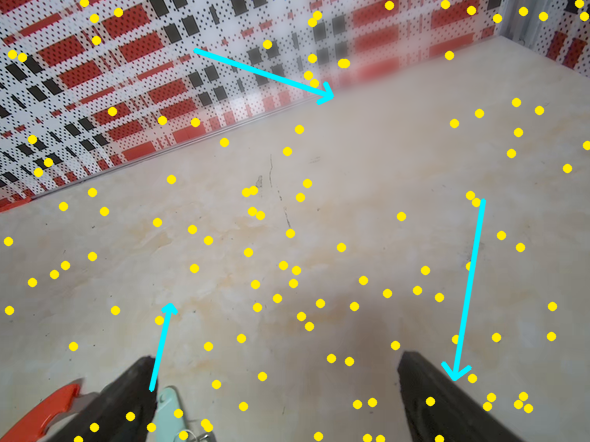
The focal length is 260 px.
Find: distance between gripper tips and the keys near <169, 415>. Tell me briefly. My estimate: 15.8 cm.
